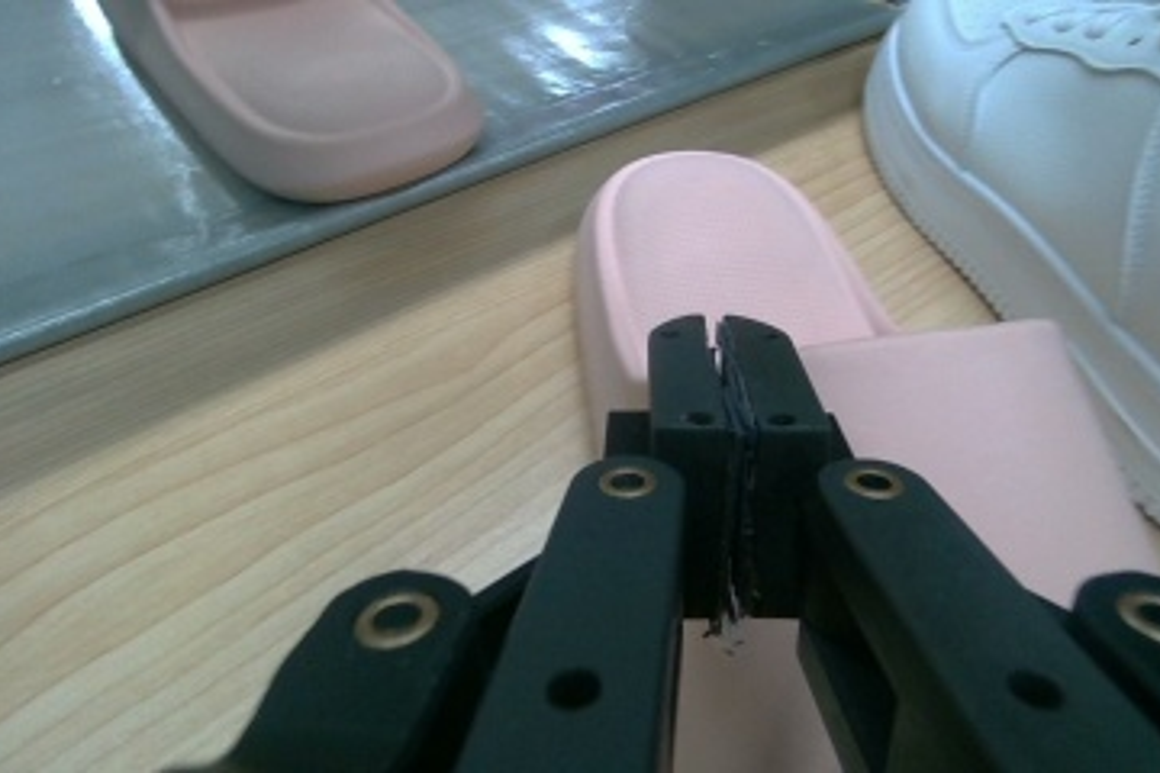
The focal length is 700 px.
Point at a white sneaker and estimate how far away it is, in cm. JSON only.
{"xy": [1110, 136], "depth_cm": 20.6}
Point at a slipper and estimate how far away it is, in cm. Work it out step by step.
Position in the image: (317, 88)
Endpoints: (172, 101), (475, 101)
Apparent size = 475 − 172 = 303 px
Physical size ≈ 10.5 cm
Depth = focal length × physical size ÷ apparent size = 700 × 10.5 ÷ 303 = 24.3 cm
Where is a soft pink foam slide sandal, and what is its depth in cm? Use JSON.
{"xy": [720, 227], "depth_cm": 22.4}
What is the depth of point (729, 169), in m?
0.244
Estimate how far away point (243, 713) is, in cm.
15.3
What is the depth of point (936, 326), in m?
0.249
